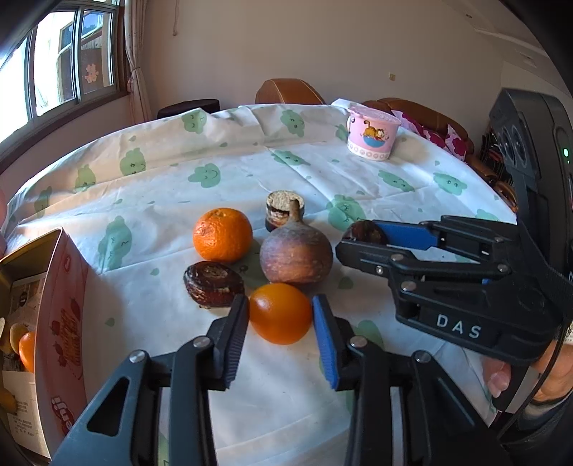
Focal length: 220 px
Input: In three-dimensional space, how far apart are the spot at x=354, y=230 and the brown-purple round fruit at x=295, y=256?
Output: ~4.8 cm
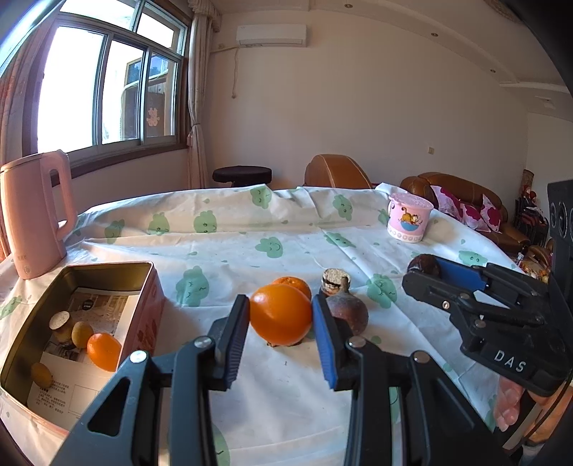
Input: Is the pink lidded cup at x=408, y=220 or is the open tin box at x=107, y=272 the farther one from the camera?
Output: The pink lidded cup
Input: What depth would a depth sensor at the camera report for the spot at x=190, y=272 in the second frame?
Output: ~27.0 cm
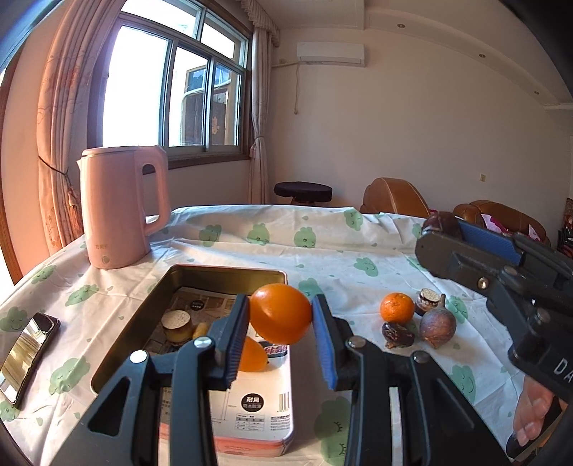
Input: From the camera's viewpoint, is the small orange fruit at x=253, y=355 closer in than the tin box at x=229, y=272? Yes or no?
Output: Yes
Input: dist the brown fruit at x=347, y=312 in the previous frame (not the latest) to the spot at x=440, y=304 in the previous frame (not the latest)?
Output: ~8.5 cm
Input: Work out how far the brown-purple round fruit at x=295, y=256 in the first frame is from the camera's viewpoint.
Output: ~12.9 cm
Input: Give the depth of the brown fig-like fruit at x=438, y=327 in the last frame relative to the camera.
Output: ~18.3 cm
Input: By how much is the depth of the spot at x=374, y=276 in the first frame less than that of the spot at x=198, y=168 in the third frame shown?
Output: 136.9 cm
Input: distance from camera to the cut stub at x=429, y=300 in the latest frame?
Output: ~23.7 cm
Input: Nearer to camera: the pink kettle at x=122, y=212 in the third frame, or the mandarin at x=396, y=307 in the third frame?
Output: The mandarin
